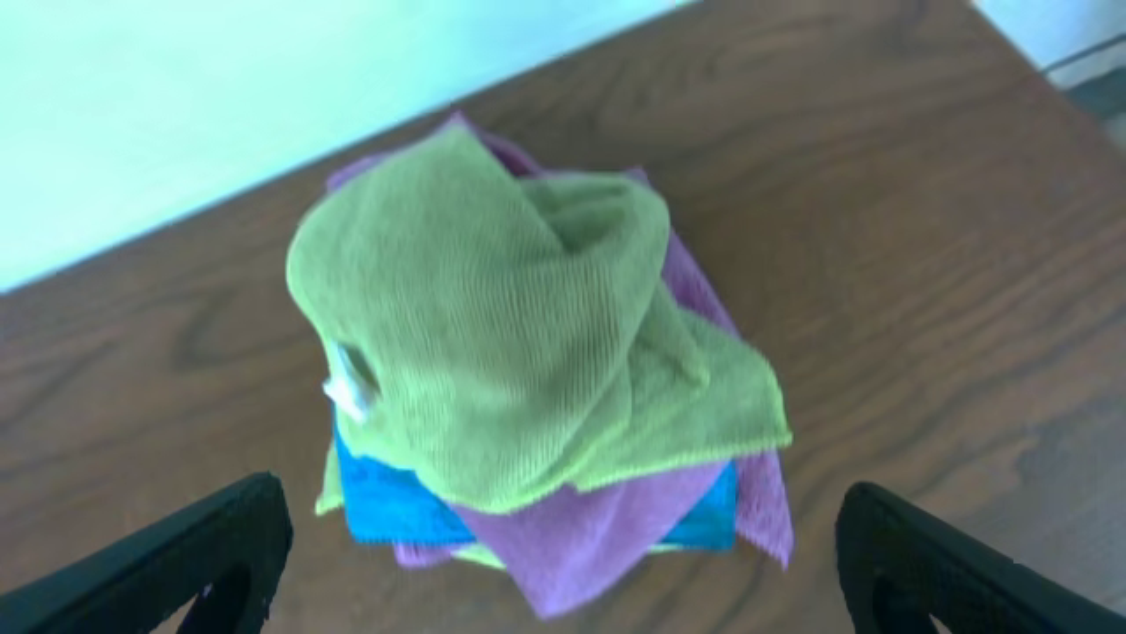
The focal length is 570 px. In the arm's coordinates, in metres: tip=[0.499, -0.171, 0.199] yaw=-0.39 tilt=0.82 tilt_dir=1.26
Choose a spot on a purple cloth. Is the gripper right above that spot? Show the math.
Purple cloth: pixel (590, 529)
Where the gripper would land: (591, 537)
Gap right in the image ≈ 0.000 m
Gap up in the image ≈ 0.003 m
Image right, in the arm's axes = (cos(yaw), sin(yaw)) = (cos(-0.39), sin(-0.39)) = (0.925, -0.380)
Image up, in the arm's axes = (-sin(yaw), cos(yaw)) = (0.380, 0.925)
Move = gap right × image right + gap up × image up = 0.000 × (0.925, -0.380) + 0.003 × (0.380, 0.925) = (0.001, 0.003) m
New position = tip + move = (0.499, -0.171) + (0.001, 0.003) = (0.500, -0.168) m
Length of the move = √(0.001² + 0.003²) = 0.003 m
Lined up (within 0.02 m)? 0.003 < 0.02, so yes
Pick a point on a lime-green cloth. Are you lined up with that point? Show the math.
Lime-green cloth: pixel (511, 317)
Where the gripper would land: (591, 537)
Gap right in the image ≈ -0.023 m
Gap up in the image ≈ 0.067 m
Image right, in the arm's axes = (cos(yaw), sin(yaw)) = (cos(-0.39), sin(-0.39)) = (0.925, -0.380)
Image up, in the arm's axes = (-sin(yaw), cos(yaw)) = (0.380, 0.925)
Move = gap right × image right + gap up × image up = -0.023 × (0.925, -0.380) + 0.067 × (0.380, 0.925) = (0.004, 0.071) m
New position = tip + move = (0.499, -0.171) + (0.004, 0.071) = (0.503, -0.100) m
Length of the move = √(0.004² + 0.071²) = 0.071 m
Lined up (within 0.02 m)? 0.071 ≥ 0.02, so no
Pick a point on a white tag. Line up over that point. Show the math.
White tag: pixel (347, 379)
Where the gripper would land: (591, 537)
Gap right in the image ≈ -0.098 m
Gap up in the image ≈ 0.060 m
Image right, in the arm's axes = (cos(yaw), sin(yaw)) = (cos(-0.39), sin(-0.39)) = (0.925, -0.380)
Image up, in the arm's axes = (-sin(yaw), cos(yaw)) = (0.380, 0.925)
Move = gap right × image right + gap up × image up = -0.098 × (0.925, -0.380) + 0.060 × (0.380, 0.925) = (-0.068, 0.093) m
New position = tip + move = (0.499, -0.171) + (-0.068, 0.093) = (0.431, -0.078) m
Length of the move = √((-0.068)² + 0.093²) = 0.115 m
Lined up to begin with (within 0.02 m)? 0.115 ≥ 0.02, so no
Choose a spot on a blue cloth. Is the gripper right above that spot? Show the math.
Blue cloth: pixel (391, 502)
Where the gripper would land: (591, 537)
Gap right in the image ≈ -0.093 m
Gap up in the image ≈ 0.015 m
Image right, in the arm's axes = (cos(yaw), sin(yaw)) = (cos(-0.39), sin(-0.39)) = (0.925, -0.380)
Image up, in the arm's axes = (-sin(yaw), cos(yaw)) = (0.380, 0.925)
Move = gap right × image right + gap up × image up = -0.093 × (0.925, -0.380) + 0.015 × (0.380, 0.925) = (-0.080, 0.049) m
New position = tip + move = (0.499, -0.171) + (-0.080, 0.049) = (0.419, -0.122) m
Length of the move = √((-0.080)² + 0.049²) = 0.094 m
Lined up (within 0.02 m)? 0.094 ≥ 0.02, so no
